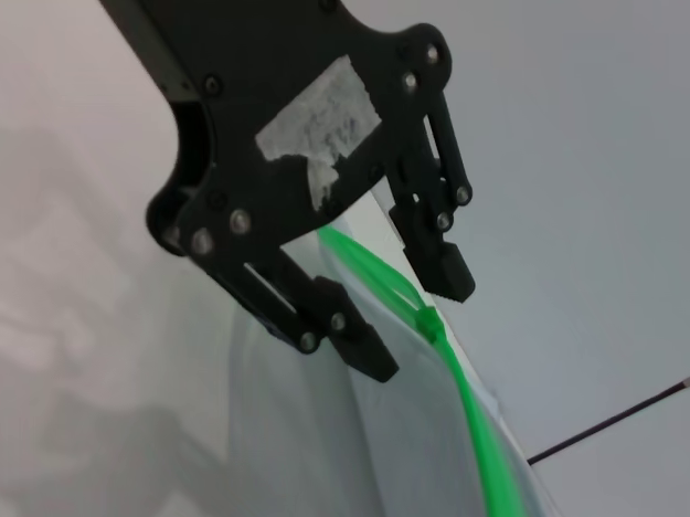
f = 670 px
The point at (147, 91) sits 399 mm from the camera.
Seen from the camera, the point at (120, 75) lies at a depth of 391 mm.
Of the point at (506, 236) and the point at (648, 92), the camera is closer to the point at (648, 92).
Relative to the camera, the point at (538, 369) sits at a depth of 437 mm.
